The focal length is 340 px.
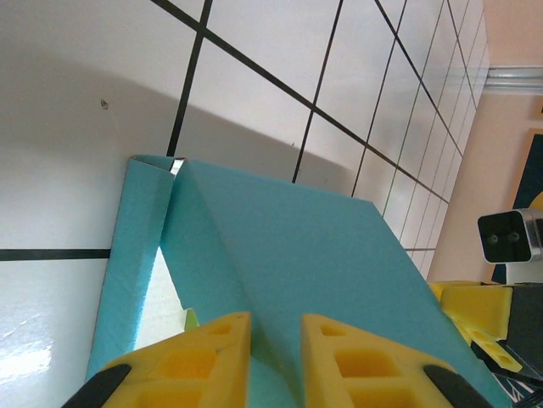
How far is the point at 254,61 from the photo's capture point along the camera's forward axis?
0.563 ft

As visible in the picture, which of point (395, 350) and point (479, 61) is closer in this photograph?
point (395, 350)

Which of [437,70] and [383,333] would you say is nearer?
[383,333]

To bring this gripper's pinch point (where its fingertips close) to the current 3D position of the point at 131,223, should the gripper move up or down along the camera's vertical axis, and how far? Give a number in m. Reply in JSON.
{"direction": "up", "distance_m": 0.027}

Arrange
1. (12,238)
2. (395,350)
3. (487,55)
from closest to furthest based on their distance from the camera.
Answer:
(395,350)
(12,238)
(487,55)

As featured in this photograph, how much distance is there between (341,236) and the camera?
0.616 ft

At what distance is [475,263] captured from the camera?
2.294 feet

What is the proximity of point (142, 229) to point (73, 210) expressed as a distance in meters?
0.025

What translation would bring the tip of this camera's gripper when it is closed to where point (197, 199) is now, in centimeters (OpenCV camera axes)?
(-2.9, -3.7, 3.4)

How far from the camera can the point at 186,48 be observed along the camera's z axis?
140 mm

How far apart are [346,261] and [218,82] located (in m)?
0.108

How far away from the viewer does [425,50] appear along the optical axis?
1.200 ft

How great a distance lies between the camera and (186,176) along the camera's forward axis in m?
0.133

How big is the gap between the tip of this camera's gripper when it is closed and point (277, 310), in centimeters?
1.8

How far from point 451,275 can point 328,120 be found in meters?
0.628

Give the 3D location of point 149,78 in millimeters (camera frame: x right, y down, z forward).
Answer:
(-47, -50, 131)

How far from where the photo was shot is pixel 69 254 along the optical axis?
0.123m

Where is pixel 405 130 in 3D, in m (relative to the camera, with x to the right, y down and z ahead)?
(0.152, -0.085, 0.376)

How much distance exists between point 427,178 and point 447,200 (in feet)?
0.704

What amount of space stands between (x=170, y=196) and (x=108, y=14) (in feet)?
0.217

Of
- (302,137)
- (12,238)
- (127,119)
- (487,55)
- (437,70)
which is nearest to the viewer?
(12,238)

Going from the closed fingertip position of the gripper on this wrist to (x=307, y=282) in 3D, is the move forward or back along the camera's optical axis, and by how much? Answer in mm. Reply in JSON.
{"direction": "forward", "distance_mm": 43}

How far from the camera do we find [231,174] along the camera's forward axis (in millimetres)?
150

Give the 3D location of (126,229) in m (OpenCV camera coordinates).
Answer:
(-0.056, 0.009, 0.132)

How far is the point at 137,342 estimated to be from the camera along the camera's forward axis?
0.157 m

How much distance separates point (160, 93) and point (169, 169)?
0.102ft

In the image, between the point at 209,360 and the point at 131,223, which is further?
the point at 131,223
